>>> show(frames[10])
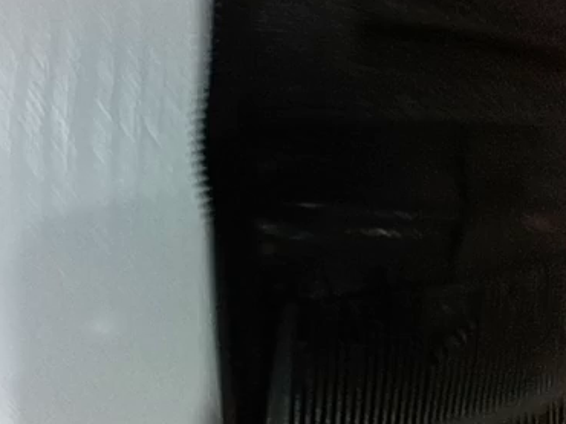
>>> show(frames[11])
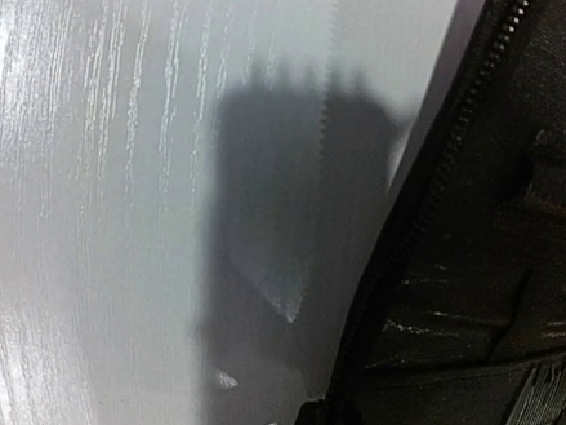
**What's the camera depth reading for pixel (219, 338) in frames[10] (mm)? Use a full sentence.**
Looking through the camera, pixel (219, 338) in frames[10] is about 91 mm away.

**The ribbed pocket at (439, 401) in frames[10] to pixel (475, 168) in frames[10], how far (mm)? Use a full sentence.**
Measured point to point, the ribbed pocket at (439, 401) in frames[10] and pixel (475, 168) in frames[10] are 49 mm apart.

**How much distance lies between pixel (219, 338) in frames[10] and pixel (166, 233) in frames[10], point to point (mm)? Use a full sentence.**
A string stretched from pixel (219, 338) in frames[10] to pixel (166, 233) in frames[10] would measure 21 mm.

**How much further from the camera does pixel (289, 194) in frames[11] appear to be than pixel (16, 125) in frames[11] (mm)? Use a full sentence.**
Pixel (289, 194) in frames[11] sits deeper in the scene than pixel (16, 125) in frames[11], by 20 mm.

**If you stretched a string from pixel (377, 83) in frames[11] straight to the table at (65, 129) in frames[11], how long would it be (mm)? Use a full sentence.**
The real-world distance between pixel (377, 83) in frames[11] and the table at (65, 129) in frames[11] is approximately 65 mm.

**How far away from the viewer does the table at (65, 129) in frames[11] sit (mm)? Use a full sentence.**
Seen from the camera, the table at (65, 129) in frames[11] lies at a depth of 74 mm.

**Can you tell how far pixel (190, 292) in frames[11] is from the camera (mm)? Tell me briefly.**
Pixel (190, 292) in frames[11] is at a depth of 89 mm.

